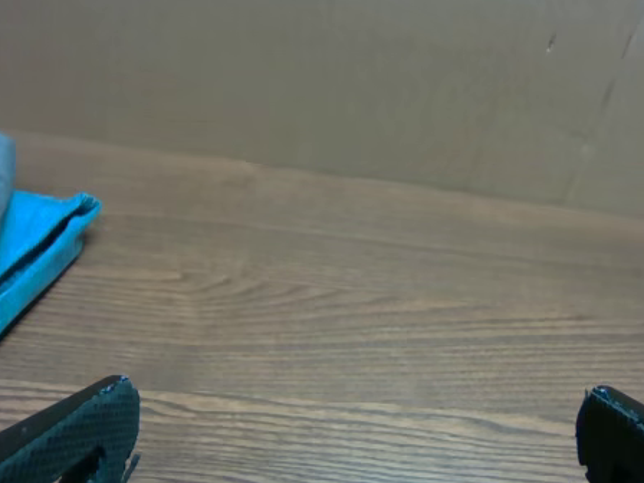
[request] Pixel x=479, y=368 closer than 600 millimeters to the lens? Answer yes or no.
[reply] Yes.
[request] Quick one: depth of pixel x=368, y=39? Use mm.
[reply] About 540 millimeters.
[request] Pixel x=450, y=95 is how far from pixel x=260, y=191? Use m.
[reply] About 0.264 meters.
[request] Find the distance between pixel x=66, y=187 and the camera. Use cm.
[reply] About 49.9 centimeters.
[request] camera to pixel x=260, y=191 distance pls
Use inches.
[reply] About 21.6 inches.
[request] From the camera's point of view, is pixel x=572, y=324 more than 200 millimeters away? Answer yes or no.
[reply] Yes.
